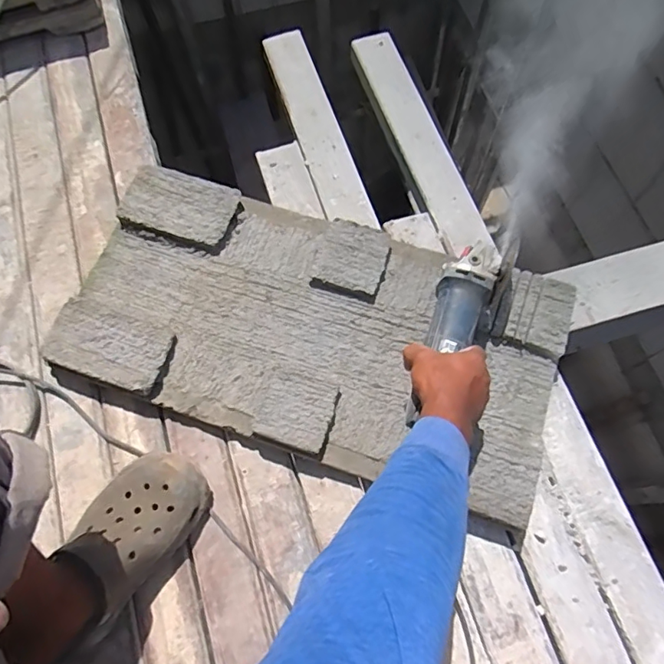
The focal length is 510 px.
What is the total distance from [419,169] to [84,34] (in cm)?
70.8

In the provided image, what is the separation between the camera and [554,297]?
0.731m

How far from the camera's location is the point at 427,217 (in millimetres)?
840

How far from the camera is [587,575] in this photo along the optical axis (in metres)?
0.649

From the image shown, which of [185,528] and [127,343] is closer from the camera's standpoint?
[185,528]

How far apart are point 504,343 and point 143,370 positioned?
0.505 m

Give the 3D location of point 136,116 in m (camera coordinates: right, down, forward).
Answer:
(-0.353, -0.389, 0.927)

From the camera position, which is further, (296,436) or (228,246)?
(228,246)

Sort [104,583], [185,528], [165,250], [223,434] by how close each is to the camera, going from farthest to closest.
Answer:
[165,250] → [223,434] → [185,528] → [104,583]

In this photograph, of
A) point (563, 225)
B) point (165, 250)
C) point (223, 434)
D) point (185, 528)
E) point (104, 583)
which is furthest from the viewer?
point (563, 225)

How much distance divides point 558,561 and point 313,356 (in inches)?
16.29

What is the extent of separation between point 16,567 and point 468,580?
0.504 metres

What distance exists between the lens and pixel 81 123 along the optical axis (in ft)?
3.045

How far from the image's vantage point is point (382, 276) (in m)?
0.757

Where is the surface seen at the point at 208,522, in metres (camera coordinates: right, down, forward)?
(-0.165, 0.254, 0.683)

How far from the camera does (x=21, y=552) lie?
45.2 centimetres

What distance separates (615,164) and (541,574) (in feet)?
5.875

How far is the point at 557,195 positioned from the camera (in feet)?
7.238

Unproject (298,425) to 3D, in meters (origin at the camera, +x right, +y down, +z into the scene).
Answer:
(-0.044, 0.123, 0.677)

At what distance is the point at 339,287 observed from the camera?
75.1cm

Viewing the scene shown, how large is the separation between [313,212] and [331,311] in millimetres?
194

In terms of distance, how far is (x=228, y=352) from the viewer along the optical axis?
0.736 metres

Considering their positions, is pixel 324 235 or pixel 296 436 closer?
pixel 296 436
